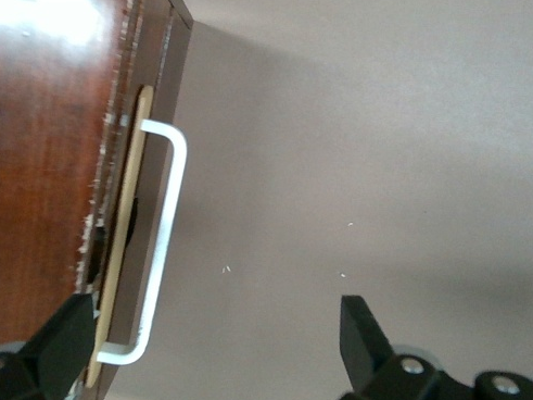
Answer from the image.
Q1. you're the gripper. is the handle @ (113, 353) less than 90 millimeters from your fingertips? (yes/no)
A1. no

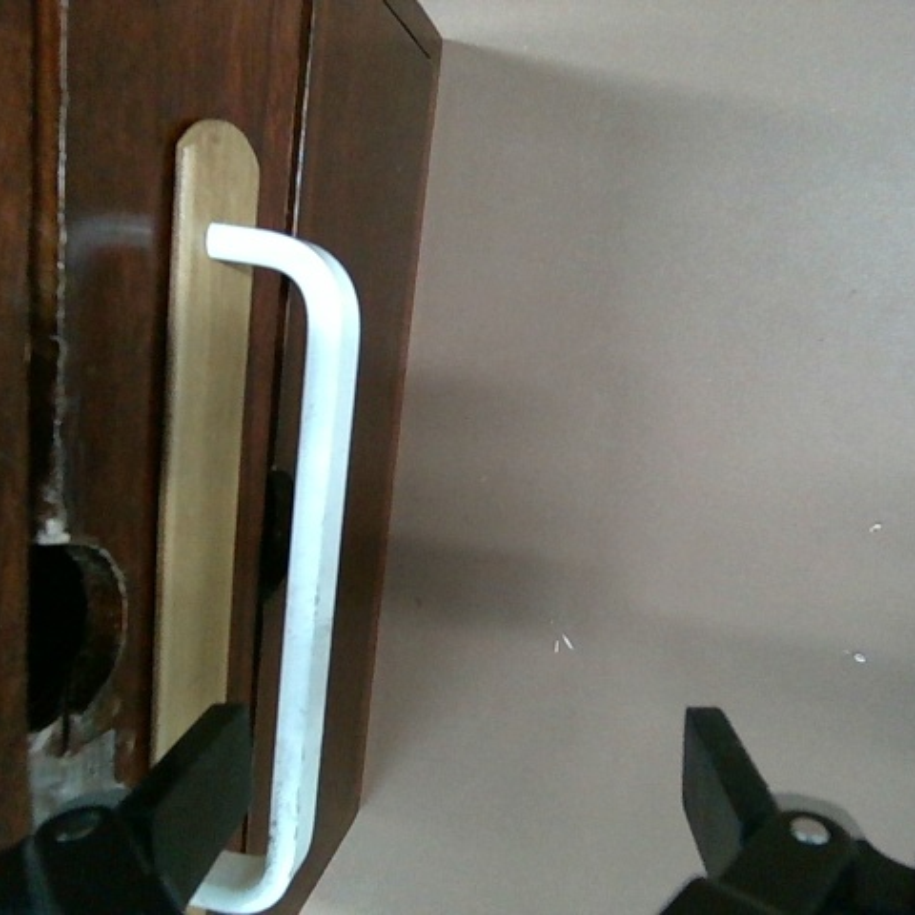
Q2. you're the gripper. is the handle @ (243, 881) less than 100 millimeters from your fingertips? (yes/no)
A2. yes

